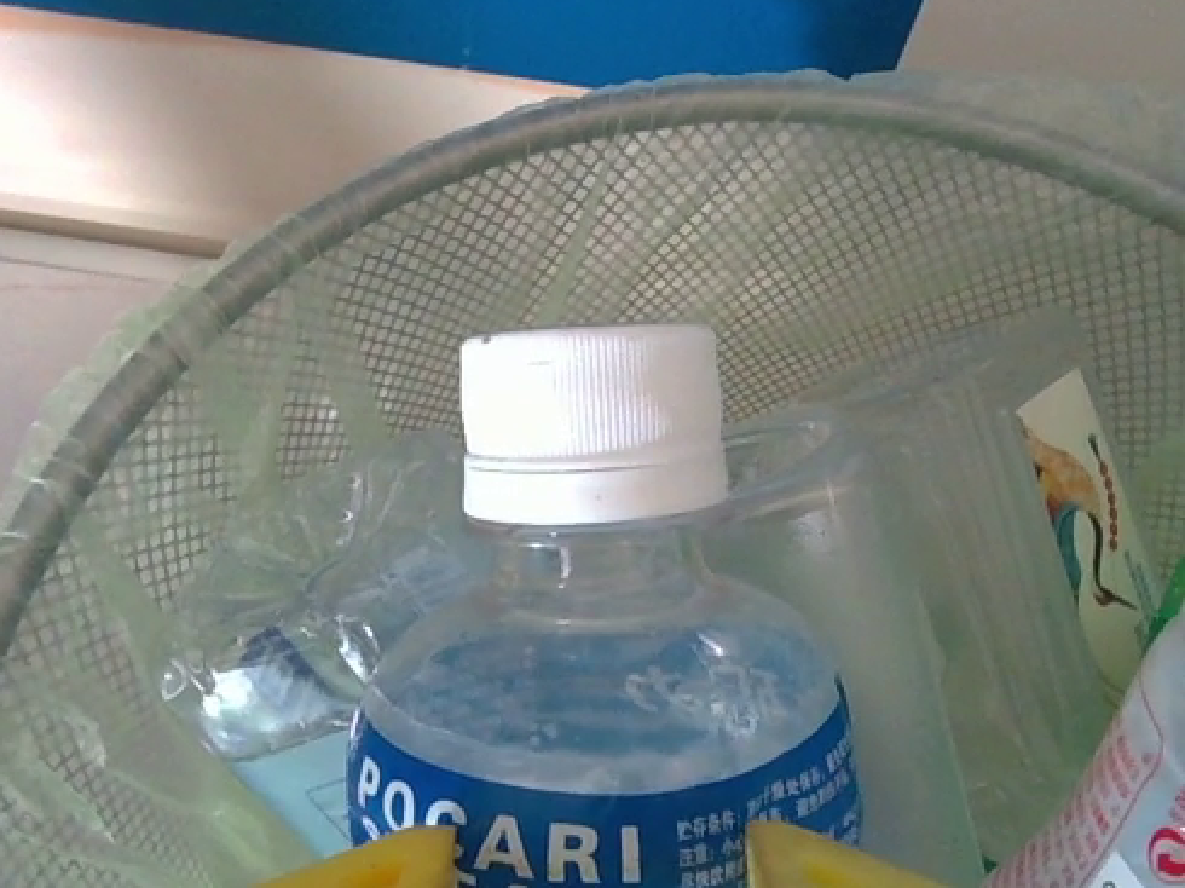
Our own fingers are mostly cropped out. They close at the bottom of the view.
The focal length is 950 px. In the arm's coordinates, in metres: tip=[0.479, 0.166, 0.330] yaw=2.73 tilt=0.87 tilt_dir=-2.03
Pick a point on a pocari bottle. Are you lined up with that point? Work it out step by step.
Pocari bottle: pixel (591, 685)
Spot straight below the gripper: (603, 879)
Gap right in the picture ≈ -0.002 m
Gap up in the picture ≈ 0.019 m
Picture right, in the arm's axes = (cos(yaw), sin(yaw)) = (cos(2.73), sin(2.73)) = (-0.916, 0.400)
Picture up, in the arm's axes = (-sin(yaw), cos(yaw)) = (-0.400, -0.916)
Move = gap right × picture right + gap up × picture up = -0.002 × (-0.916, 0.400) + 0.019 × (-0.400, -0.916) = (-0.006, -0.018) m
Target = tip + move = (0.479, 0.166) + (-0.006, -0.018) = (0.473, 0.148) m
Distance to move = √((-0.006)² + (-0.018)²) = 0.019 m
Lined up (within 0.02 m)? 0.019 < 0.02, so yes
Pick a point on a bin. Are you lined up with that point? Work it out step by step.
Bin: pixel (112, 371)
Spot straight below the gripper: (603, 879)
Gap right in the picture ≈ -0.077 m
Gap up in the picture ≈ 0.078 m
Picture right, in the arm's axes = (cos(yaw), sin(yaw)) = (cos(2.73), sin(2.73)) = (-0.916, 0.400)
Picture up, in the arm's axes = (-sin(yaw), cos(yaw)) = (-0.400, -0.916)
Move = gap right × picture right + gap up × picture up = -0.077 × (-0.916, 0.400) + 0.078 × (-0.400, -0.916) = (0.039, -0.102) m
Target = tip + move = (0.479, 0.166) + (0.039, -0.102) = (0.518, 0.064) m
Distance to move = √(0.039² + (-0.102)²) = 0.109 m
Lined up (within 0.02 m)? 0.109 ≥ 0.02, so no
